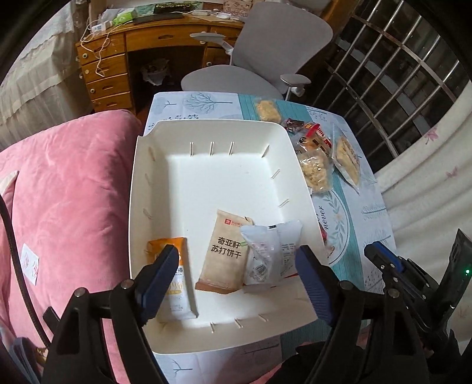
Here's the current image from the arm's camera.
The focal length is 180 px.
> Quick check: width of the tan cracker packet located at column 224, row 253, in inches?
About 2.4 in across.
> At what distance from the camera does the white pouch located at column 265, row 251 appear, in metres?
Roughly 0.226 m from the viewpoint.
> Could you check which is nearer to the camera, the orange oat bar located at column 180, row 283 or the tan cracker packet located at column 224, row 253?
The orange oat bar is closer to the camera.
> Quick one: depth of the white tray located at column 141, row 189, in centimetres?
Roughly 23.4 cm.
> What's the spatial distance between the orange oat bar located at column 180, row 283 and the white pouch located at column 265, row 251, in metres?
roughly 0.124 m
